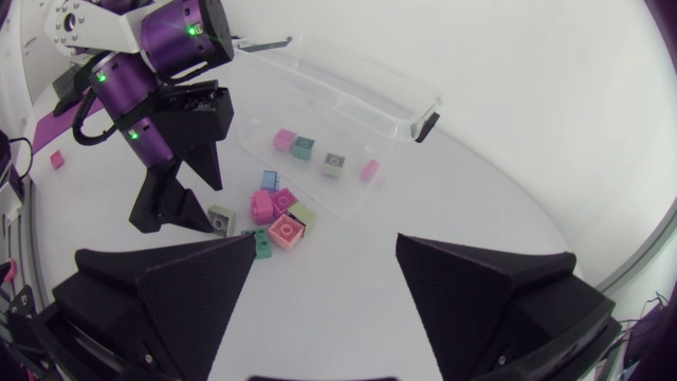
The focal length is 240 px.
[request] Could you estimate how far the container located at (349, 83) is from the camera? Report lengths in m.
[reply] 0.401 m
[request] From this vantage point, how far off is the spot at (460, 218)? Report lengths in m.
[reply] 0.384 m
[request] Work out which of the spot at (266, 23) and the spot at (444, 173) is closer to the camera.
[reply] the spot at (444, 173)
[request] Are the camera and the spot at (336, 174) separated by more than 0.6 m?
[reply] no
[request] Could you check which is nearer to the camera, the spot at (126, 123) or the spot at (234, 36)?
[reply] the spot at (126, 123)
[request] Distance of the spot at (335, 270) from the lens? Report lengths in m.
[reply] 0.277 m
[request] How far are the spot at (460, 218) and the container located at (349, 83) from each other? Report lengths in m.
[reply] 0.314 m
